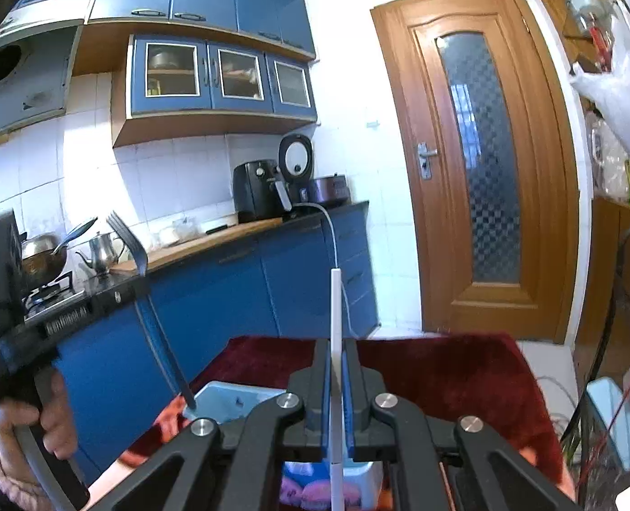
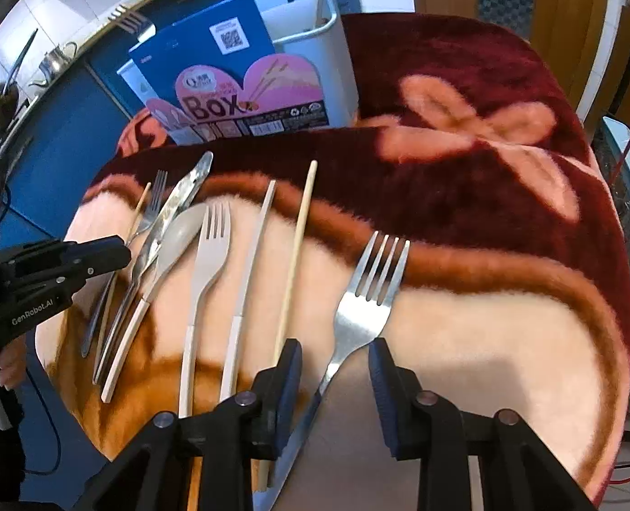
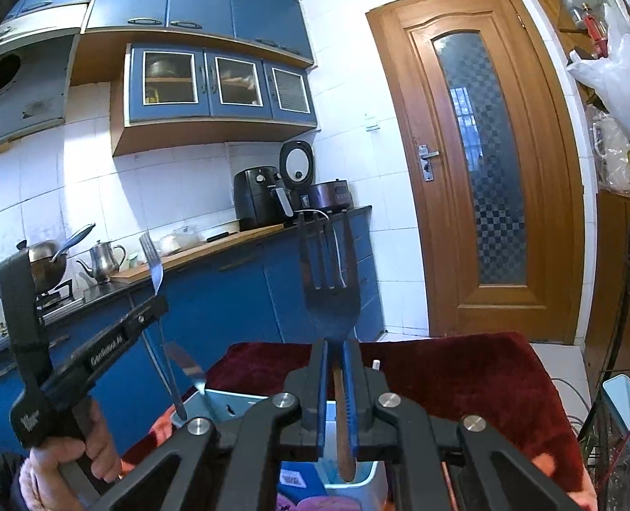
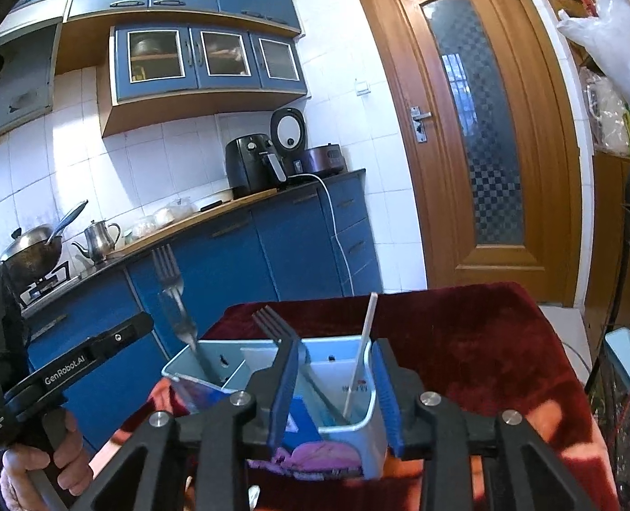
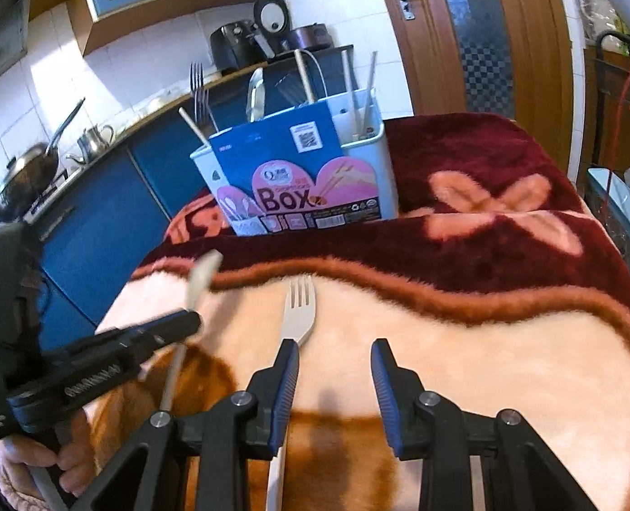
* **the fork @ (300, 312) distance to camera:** 193 millimeters.
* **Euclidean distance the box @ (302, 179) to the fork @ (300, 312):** 111 millimeters.
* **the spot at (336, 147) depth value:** 209 millimeters.
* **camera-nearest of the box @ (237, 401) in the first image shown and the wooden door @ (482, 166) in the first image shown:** The box.
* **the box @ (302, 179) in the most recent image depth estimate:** 230 millimeters.
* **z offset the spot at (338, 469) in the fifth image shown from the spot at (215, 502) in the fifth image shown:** 70 millimeters.
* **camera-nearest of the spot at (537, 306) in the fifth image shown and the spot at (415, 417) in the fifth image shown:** The spot at (415, 417) in the fifth image shown.
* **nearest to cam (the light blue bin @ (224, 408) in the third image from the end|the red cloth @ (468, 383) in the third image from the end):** The light blue bin.
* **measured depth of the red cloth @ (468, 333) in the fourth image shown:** 306 millimeters.
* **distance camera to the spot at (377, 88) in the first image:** 1268 millimeters.
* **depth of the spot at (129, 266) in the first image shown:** 727 millimeters.
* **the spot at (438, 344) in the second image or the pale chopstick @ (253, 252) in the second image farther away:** The pale chopstick @ (253, 252) in the second image.
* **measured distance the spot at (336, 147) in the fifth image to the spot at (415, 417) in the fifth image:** 194 millimeters.
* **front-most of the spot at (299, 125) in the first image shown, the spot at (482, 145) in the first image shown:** The spot at (482, 145) in the first image shown.
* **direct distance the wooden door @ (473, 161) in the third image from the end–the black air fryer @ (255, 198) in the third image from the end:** 999 millimeters.
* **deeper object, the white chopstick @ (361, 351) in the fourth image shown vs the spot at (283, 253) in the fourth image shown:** The spot at (283, 253) in the fourth image shown.
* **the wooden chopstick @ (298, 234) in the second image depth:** 151 millimeters.
